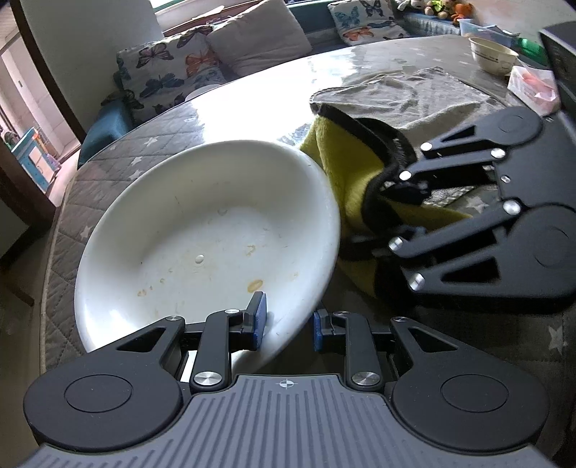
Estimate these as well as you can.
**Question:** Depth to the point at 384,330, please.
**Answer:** ~92 mm.

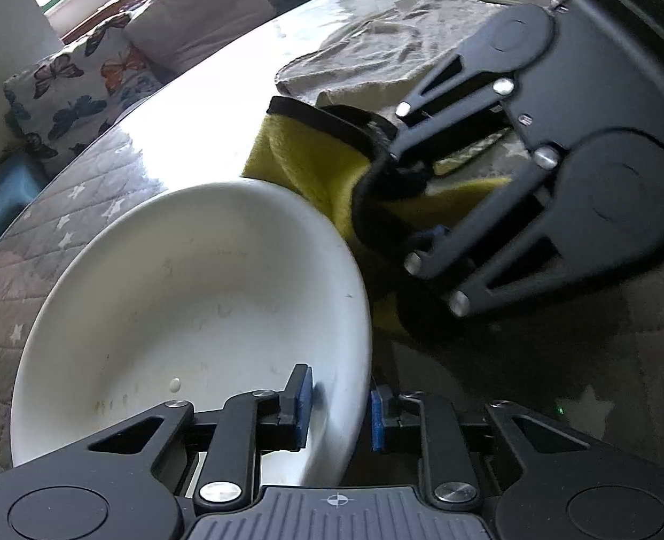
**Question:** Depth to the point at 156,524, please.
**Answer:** ~47 mm.

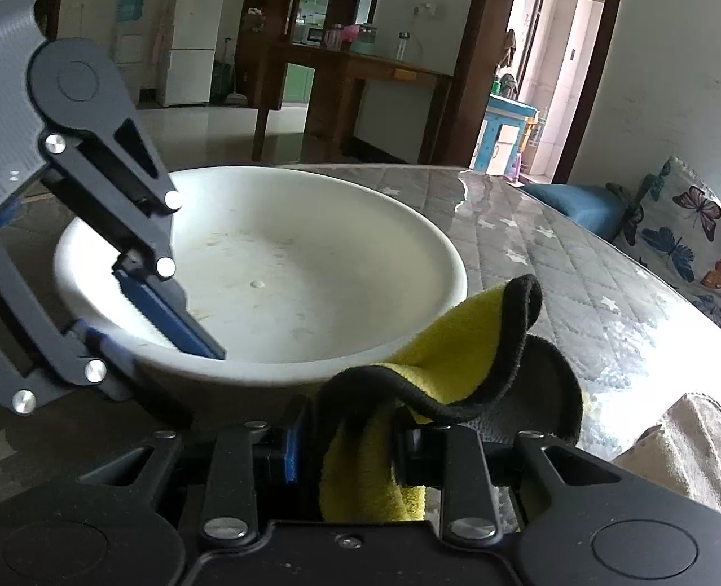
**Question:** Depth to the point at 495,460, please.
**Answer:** ~90 mm.

